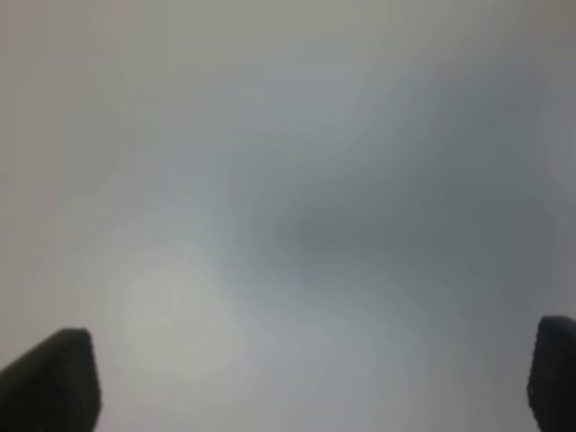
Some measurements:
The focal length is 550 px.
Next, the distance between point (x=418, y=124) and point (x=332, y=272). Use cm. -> About 8.4 centimetres
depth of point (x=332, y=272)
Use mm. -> About 268 millimetres
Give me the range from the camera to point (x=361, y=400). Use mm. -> About 267 millimetres
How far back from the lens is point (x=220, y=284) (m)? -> About 0.267 metres
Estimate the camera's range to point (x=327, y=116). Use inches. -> About 10.6 inches
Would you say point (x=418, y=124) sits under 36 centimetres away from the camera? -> Yes
